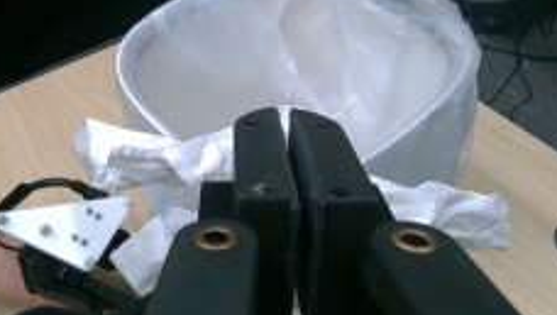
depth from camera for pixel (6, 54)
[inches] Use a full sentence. Pixel (6, 54) has a depth from the camera of 53.4 inches.
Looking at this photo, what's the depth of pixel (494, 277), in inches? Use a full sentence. Pixel (494, 277) is at a depth of 19.7 inches.
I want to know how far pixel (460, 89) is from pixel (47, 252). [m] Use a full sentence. The 3D distance between pixel (460, 89) and pixel (47, 252) comes to 0.274 metres.
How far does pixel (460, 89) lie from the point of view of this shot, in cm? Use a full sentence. Pixel (460, 89) is at a depth of 30.2 centimetres.
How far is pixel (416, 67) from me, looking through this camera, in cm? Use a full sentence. Along the camera's viewing axis, pixel (416, 67) is 37.6 centimetres out.
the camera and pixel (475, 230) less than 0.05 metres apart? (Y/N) N
